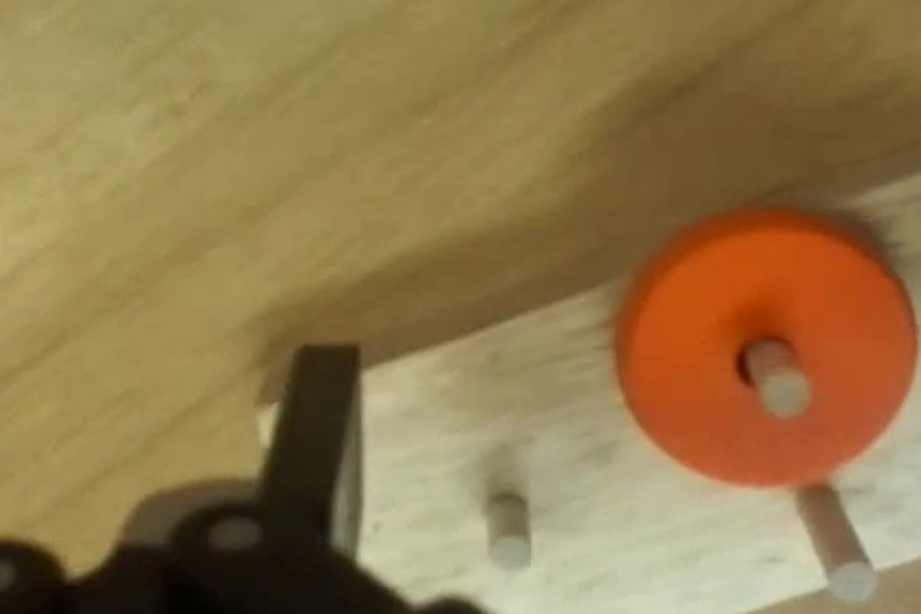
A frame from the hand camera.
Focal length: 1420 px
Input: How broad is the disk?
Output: The disk: about 3.9 cm.
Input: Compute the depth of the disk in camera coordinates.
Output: It's 18.7 cm away.
